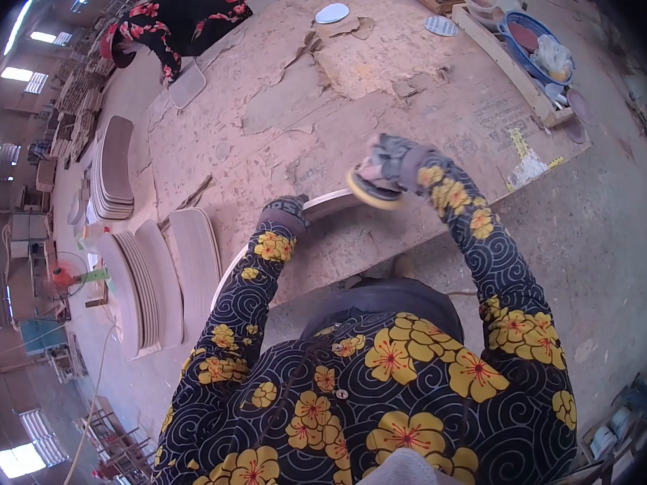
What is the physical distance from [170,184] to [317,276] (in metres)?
0.71

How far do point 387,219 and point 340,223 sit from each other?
0.12 meters

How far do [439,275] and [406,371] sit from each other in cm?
123.1

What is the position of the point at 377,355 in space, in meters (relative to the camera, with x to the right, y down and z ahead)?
(0.060, 0.123, 0.249)

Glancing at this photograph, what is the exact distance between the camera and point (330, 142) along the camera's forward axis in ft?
2.12

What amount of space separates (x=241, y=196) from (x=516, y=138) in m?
0.84

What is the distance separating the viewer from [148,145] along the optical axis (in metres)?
0.91

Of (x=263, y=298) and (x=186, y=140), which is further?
(x=186, y=140)

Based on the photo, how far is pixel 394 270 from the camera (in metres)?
1.34

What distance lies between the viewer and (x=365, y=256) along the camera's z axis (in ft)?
2.05

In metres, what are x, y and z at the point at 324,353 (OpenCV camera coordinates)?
(0.002, 0.139, 0.290)

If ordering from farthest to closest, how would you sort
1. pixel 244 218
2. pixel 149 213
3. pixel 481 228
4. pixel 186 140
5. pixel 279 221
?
pixel 149 213
pixel 186 140
pixel 244 218
pixel 279 221
pixel 481 228

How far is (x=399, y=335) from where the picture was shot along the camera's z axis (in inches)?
9.89

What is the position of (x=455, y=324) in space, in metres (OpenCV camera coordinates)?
(0.271, 0.162, 0.435)

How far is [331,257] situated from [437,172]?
390 millimetres

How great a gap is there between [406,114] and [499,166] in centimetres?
28.6

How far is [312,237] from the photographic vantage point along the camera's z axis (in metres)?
0.68

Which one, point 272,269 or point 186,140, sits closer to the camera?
point 272,269

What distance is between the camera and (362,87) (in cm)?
61.7

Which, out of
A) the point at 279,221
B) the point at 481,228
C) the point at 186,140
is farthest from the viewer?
the point at 186,140

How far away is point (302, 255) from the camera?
682 millimetres

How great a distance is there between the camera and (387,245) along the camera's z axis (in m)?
0.61

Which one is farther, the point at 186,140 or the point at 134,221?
the point at 134,221
